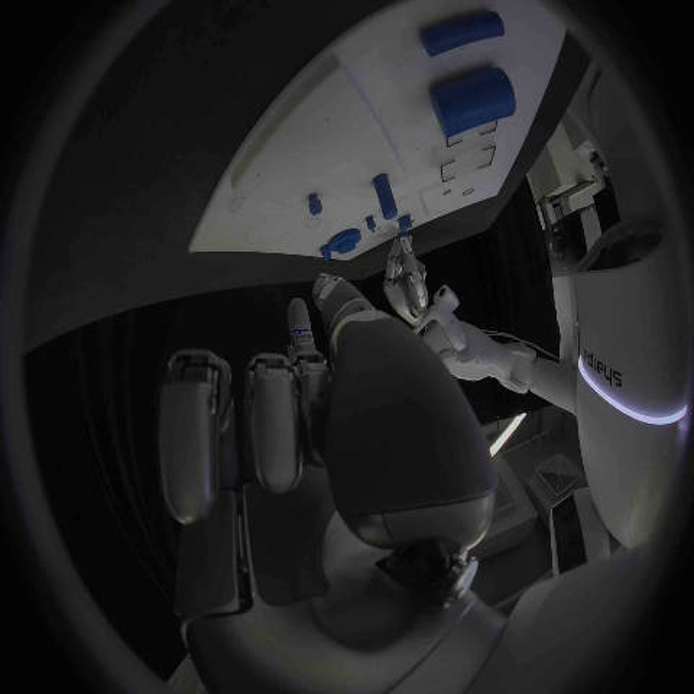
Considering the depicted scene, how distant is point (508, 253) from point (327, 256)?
1402 mm

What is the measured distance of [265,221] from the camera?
0.669ft

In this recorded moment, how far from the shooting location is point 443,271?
113.9 cm

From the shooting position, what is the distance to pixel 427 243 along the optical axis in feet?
1.867

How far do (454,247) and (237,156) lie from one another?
1.400m

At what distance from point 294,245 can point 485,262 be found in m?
1.415

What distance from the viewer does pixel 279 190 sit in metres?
0.145

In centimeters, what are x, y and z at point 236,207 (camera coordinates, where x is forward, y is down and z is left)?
(15.7, -11.1, 10.7)

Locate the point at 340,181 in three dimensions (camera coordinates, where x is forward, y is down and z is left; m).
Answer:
(0.163, -0.128, 0.002)

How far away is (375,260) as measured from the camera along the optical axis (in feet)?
1.998

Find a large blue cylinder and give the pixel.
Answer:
(473, 99)

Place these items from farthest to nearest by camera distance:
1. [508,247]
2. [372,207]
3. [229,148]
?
1. [508,247]
2. [372,207]
3. [229,148]

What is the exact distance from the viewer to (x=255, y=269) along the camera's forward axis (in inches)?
13.11

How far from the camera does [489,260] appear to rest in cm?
109.7

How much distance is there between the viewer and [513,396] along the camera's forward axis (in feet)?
3.582

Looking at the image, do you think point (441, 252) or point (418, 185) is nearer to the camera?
point (418, 185)

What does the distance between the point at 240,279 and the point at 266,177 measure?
26.5 centimetres

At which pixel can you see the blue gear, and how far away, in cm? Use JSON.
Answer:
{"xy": [339, 242], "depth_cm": 32.0}

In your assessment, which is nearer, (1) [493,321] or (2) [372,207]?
(2) [372,207]

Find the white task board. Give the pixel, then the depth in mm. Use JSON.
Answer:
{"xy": [317, 138], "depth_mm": 106}
